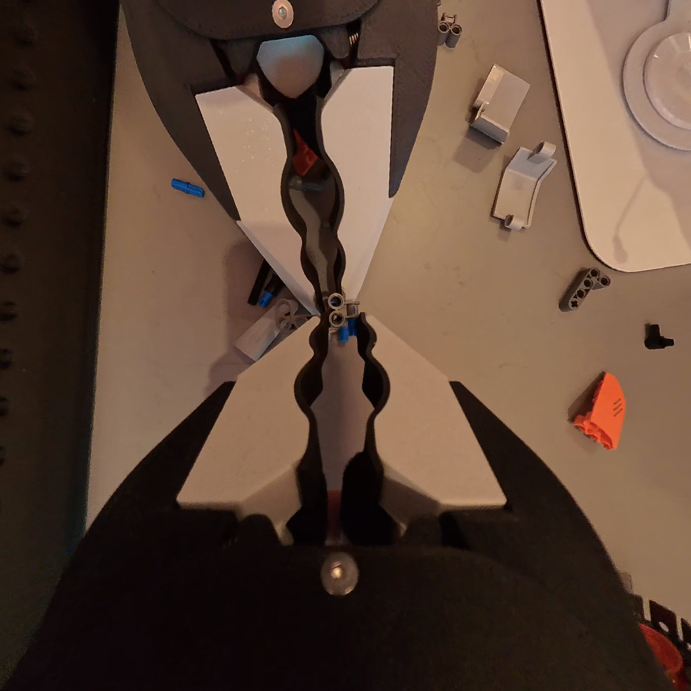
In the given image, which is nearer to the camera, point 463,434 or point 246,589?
point 246,589

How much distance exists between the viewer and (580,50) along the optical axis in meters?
0.21

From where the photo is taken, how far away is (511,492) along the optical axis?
65 mm

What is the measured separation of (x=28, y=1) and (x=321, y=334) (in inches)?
8.56

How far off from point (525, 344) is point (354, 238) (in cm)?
12.9

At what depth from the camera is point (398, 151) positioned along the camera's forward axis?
0.12 m

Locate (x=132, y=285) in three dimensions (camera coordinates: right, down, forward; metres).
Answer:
(-0.115, -0.032, 0.173)

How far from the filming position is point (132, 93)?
0.18m

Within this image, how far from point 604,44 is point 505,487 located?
0.30 metres

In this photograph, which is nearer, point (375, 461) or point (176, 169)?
point (375, 461)

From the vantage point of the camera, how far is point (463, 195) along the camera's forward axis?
0.20 m

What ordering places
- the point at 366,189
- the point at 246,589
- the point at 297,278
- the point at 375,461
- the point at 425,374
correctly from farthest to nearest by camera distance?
the point at 297,278 > the point at 366,189 > the point at 425,374 > the point at 375,461 > the point at 246,589

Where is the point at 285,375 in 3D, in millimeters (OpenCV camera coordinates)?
(-18, 9, 95)

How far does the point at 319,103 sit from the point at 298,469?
4.68 inches

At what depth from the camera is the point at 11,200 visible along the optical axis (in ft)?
0.49

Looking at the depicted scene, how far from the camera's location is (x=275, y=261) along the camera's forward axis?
14.3 cm

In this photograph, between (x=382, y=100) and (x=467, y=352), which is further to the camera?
(x=467, y=352)

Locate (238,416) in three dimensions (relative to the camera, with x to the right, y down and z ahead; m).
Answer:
(-0.027, 0.018, 0.082)

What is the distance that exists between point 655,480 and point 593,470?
42 millimetres

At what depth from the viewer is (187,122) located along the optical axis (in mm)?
108

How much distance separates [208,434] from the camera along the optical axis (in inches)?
3.02

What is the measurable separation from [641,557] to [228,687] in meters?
0.27

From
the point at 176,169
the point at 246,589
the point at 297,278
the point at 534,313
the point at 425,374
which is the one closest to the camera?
the point at 246,589
